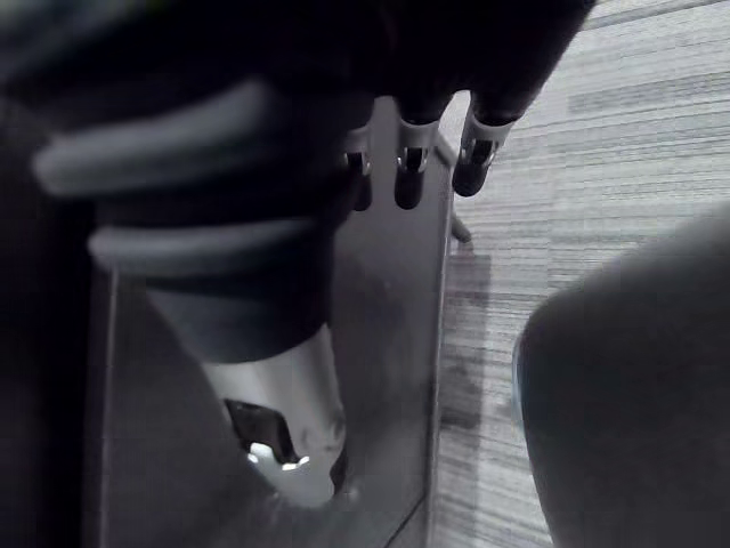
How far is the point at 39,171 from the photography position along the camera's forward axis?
0.049m

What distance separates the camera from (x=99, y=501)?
0.337ft

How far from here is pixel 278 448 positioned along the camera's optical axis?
0.071 meters

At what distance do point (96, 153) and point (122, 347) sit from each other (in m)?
0.089

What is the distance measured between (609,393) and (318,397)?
0.131 meters

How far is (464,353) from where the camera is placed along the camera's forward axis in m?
0.652

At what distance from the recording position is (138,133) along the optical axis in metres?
0.043

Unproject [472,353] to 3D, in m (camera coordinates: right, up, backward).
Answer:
(0.219, -0.127, -0.644)

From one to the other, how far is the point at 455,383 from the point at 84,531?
630mm

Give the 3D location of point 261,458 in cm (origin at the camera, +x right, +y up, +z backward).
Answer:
(-2.1, -3.8, -7.6)

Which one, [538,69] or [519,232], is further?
[519,232]

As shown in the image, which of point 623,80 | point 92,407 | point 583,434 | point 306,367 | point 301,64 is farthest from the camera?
point 623,80

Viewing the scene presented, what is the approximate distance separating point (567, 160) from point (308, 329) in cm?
68.9

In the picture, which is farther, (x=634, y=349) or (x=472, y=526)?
(x=472, y=526)

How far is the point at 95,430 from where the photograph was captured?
11.0 centimetres

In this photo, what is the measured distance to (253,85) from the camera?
0.136 ft

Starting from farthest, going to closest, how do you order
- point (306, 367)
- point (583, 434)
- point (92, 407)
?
1. point (583, 434)
2. point (92, 407)
3. point (306, 367)

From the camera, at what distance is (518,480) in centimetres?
58.2

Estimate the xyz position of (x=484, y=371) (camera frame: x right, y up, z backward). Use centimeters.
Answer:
(23.6, -15.8, -63.0)

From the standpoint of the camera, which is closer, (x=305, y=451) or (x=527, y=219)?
(x=305, y=451)

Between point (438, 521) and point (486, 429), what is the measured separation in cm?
20.3

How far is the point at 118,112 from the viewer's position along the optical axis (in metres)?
0.042

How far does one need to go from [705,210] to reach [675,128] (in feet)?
0.448
